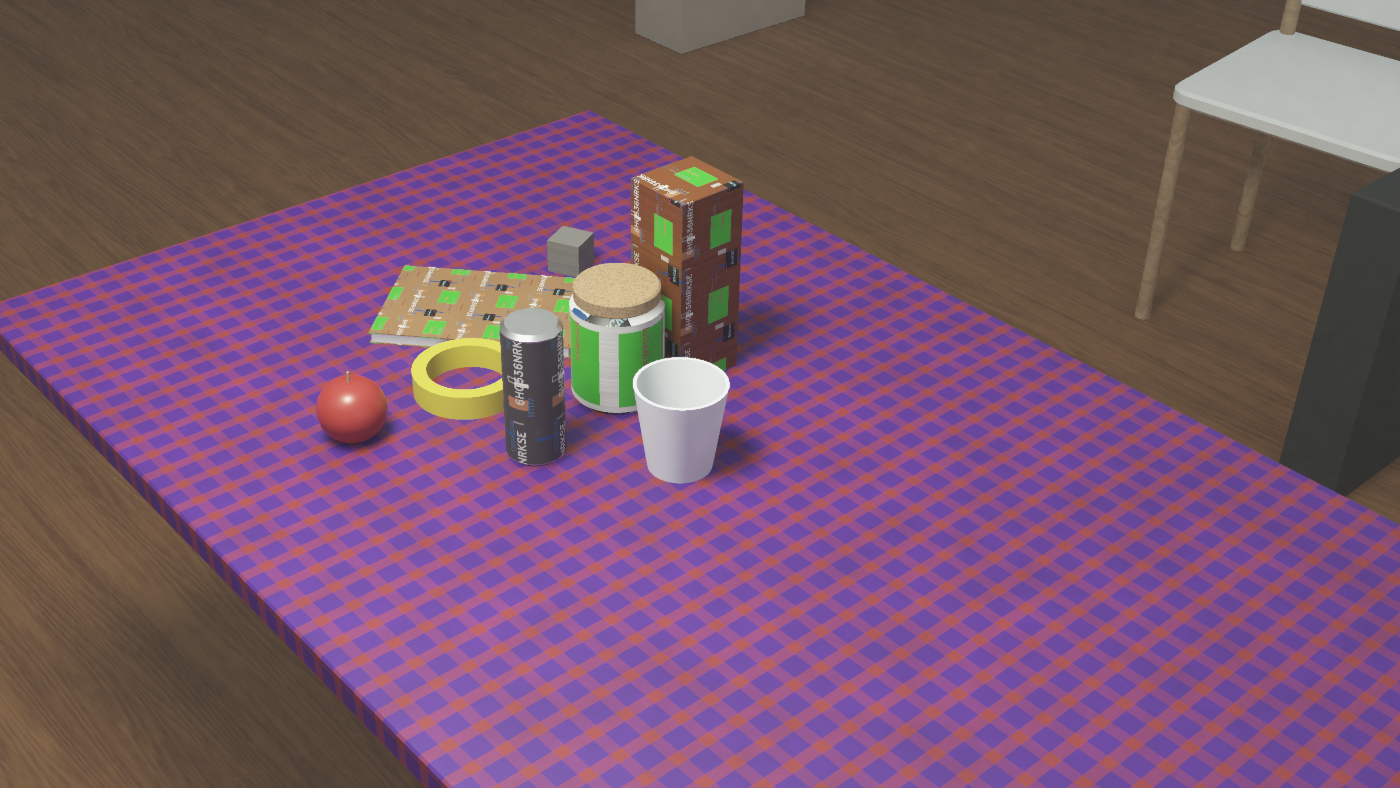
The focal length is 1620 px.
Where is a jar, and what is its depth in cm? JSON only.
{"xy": [614, 333], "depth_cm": 143.2}
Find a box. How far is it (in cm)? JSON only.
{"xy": [692, 254], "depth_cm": 144.8}
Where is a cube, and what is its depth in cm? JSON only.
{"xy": [570, 251], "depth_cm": 168.2}
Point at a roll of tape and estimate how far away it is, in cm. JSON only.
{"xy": [457, 398], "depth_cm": 146.2}
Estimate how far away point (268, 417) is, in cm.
147.1
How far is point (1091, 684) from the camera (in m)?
1.21
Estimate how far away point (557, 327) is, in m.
1.36
